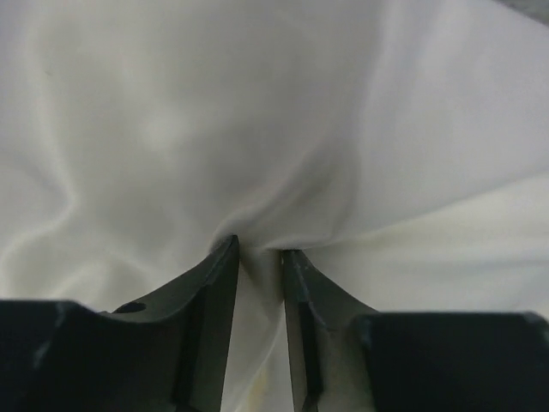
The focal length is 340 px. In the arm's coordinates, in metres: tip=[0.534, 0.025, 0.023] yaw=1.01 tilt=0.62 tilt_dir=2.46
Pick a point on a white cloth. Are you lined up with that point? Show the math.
White cloth: pixel (369, 135)
Spot straight below the gripper: (259, 248)
Error right in the image ≈ 0.043 m
Error up in the image ≈ 0.050 m
Image right, in the arm's axes = (cos(yaw), sin(yaw)) = (cos(1.01), sin(1.01)) = (0.532, 0.847)
Image up, in the arm's axes = (-sin(yaw), cos(yaw)) = (-0.847, 0.532)
Move = error right × image right + error up × image up = 0.043 × (0.532, 0.847) + 0.050 × (-0.847, 0.532) = (-0.019, 0.063) m
New position = tip + move = (0.534, 0.025) + (-0.019, 0.063) = (0.515, 0.088) m
Length of the move = √((-0.019)² + 0.063²) = 0.066 m
Lined up (within 0.02 m)? 0.066 ≥ 0.02, so no
